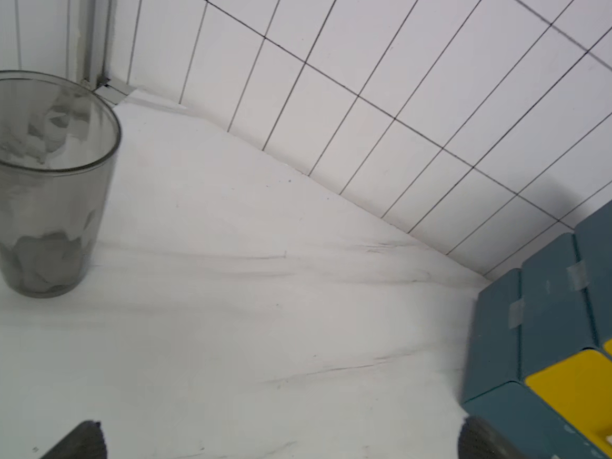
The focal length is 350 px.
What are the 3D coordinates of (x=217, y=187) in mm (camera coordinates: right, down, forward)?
(-110, -49, 427)

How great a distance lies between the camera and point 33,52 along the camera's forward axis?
368 mm

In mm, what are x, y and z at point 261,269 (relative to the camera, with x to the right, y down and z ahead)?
(-49, 41, 383)

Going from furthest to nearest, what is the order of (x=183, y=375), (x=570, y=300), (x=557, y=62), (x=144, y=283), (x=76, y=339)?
(x=557, y=62), (x=570, y=300), (x=144, y=283), (x=183, y=375), (x=76, y=339)

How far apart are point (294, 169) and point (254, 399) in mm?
325

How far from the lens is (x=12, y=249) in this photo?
207 mm

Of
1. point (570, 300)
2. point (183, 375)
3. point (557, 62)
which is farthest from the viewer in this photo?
point (557, 62)

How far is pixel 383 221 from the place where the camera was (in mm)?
572

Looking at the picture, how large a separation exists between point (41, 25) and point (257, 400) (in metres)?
0.433

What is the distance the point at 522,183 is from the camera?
20.27 inches

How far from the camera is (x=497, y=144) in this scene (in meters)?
0.487

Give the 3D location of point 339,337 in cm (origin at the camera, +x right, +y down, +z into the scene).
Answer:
(3.4, 10.8, 38.5)

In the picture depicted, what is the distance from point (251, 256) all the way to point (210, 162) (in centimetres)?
13.9

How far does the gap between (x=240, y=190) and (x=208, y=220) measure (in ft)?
0.243

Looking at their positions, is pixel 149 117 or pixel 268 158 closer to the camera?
pixel 149 117

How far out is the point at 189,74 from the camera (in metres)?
0.470

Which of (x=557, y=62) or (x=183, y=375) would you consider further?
(x=557, y=62)

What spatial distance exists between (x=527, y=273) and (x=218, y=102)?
0.456 m

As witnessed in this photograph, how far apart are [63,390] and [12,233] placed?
0.106 meters

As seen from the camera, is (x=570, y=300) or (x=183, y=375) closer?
(x=183, y=375)

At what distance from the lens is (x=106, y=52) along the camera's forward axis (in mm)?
459

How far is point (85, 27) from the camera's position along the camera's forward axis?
1.399 feet

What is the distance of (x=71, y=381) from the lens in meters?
0.232
